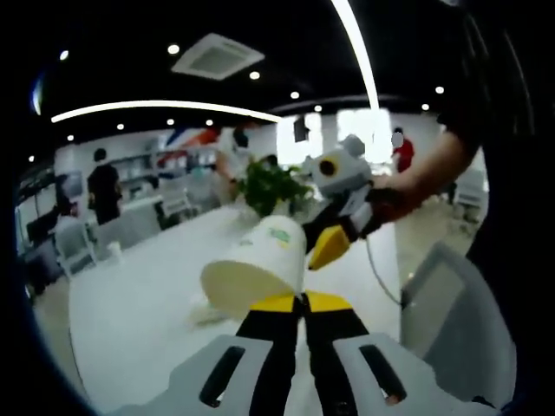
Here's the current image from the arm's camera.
Of the point at (316, 145) and the point at (284, 206), the one sitting further away is the point at (316, 145).
Of the point at (380, 185) and the point at (213, 311), the one sitting further away is the point at (213, 311).
Of the point at (195, 248) and the point at (258, 244), the one sitting further away is the point at (195, 248).
The segment joining the point at (380, 185) and the point at (284, 206) has a length of 27 inches.
The point at (397, 198) lies at roughly 9 inches from the camera.
